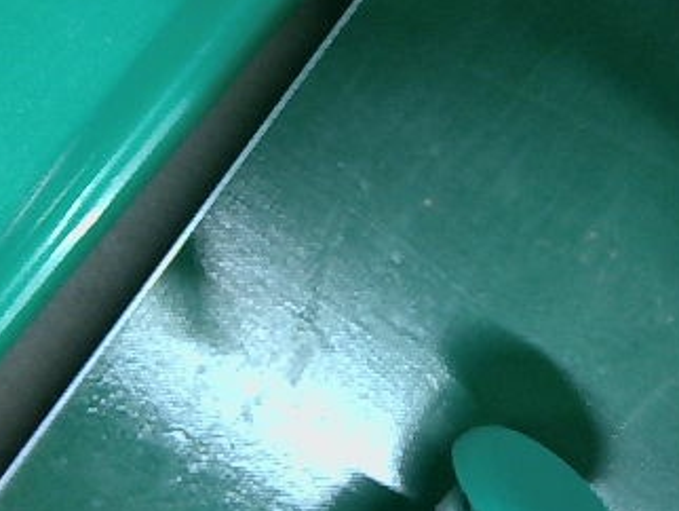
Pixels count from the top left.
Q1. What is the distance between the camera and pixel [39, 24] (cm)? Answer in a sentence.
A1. Pixel [39, 24] sits 23.9 centimetres from the camera.

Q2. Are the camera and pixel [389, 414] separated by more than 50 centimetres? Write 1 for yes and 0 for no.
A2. 0

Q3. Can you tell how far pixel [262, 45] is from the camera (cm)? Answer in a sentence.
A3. The estimated depth of pixel [262, 45] from the camera is 22.0 centimetres.

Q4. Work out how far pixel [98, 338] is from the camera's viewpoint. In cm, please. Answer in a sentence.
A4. In this image, the depth of pixel [98, 338] is roughly 26.4 centimetres.

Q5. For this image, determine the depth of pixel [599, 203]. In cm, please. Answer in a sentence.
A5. From the lens, pixel [599, 203] is about 17.7 centimetres away.

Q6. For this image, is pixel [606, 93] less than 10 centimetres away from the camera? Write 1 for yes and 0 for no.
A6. 0

